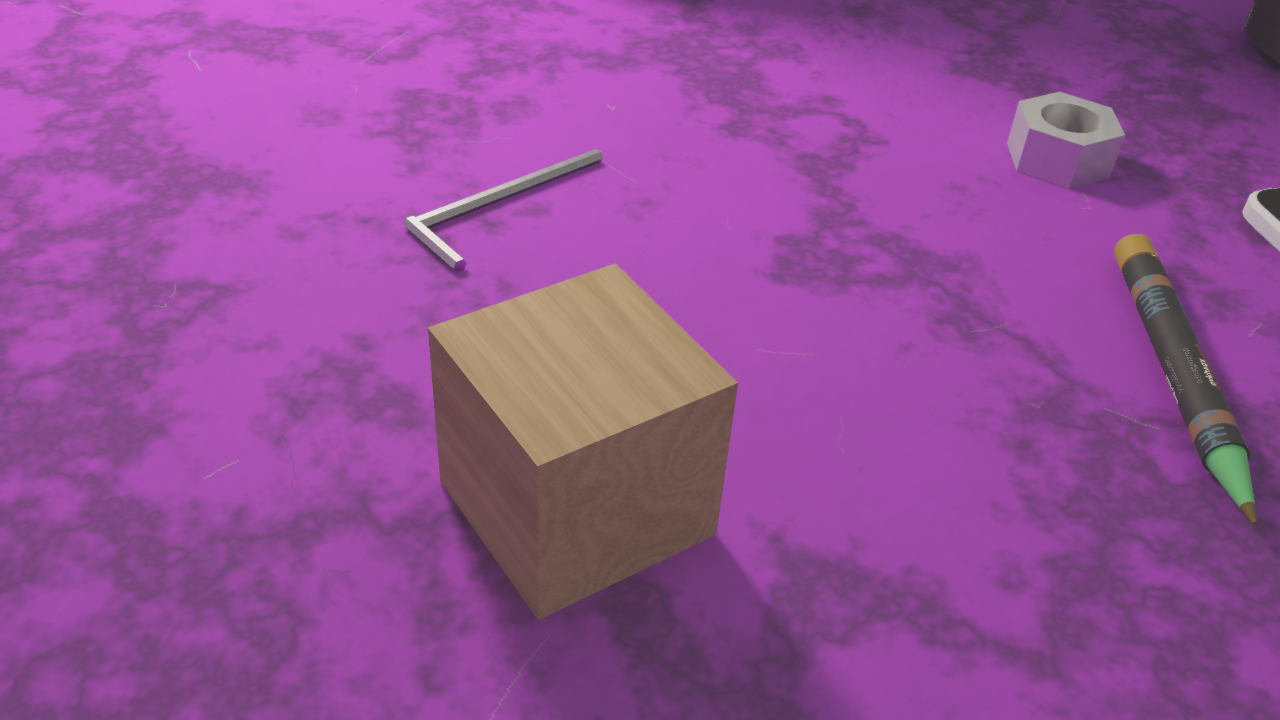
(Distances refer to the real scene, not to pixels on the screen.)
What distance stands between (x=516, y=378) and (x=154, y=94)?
0.808 ft

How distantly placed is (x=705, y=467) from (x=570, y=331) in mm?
42

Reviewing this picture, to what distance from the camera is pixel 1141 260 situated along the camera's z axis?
1.170ft

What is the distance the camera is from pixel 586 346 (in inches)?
10.06

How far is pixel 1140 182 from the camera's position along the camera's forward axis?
0.411 metres

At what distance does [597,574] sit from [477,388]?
0.051 meters

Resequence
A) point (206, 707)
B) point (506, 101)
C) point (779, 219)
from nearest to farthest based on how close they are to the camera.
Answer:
point (206, 707)
point (779, 219)
point (506, 101)

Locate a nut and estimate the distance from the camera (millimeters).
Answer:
(1062, 148), 398 millimeters

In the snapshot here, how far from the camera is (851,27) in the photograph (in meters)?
0.491

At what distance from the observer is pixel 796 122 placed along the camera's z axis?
43.0 centimetres

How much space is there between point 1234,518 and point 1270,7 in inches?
10.82

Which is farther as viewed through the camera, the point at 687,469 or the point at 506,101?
the point at 506,101

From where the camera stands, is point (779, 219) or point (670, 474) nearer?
point (670, 474)

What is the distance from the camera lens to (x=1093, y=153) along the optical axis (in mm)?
399

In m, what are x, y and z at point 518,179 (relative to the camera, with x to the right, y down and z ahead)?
(-0.039, -0.058, 0.384)

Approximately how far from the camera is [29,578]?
26.1 cm

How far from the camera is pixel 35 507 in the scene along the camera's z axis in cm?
27.6

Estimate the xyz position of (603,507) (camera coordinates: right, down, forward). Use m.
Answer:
(-0.008, 0.031, 0.248)

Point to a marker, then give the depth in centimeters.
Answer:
(1187, 370), 31.9 centimeters
